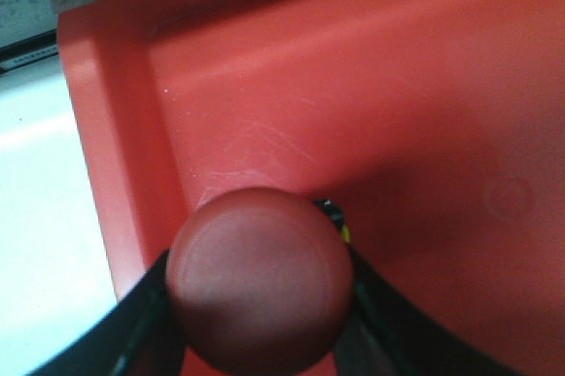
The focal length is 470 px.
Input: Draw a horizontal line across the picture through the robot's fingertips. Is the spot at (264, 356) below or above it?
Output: Below
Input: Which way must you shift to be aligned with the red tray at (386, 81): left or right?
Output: Right
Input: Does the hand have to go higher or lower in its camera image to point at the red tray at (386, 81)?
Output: Up
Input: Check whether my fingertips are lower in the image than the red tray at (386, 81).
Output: Yes
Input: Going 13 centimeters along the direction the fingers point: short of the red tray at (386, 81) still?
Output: No
